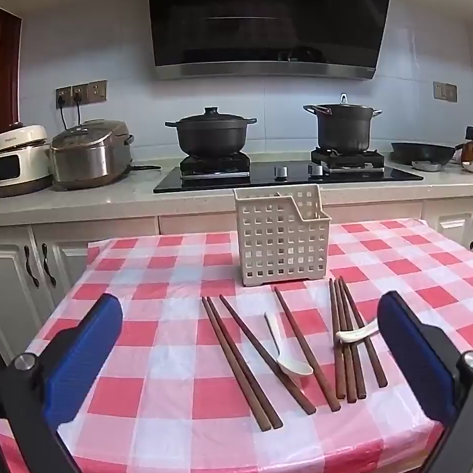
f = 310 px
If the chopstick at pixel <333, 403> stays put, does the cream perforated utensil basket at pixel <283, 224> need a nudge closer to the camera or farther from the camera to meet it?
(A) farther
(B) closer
B
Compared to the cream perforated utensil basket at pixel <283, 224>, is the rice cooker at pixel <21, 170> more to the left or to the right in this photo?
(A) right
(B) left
B
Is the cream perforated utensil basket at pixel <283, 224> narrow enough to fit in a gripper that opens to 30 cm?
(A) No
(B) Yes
B
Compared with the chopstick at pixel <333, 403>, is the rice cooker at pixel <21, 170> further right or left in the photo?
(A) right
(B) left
B
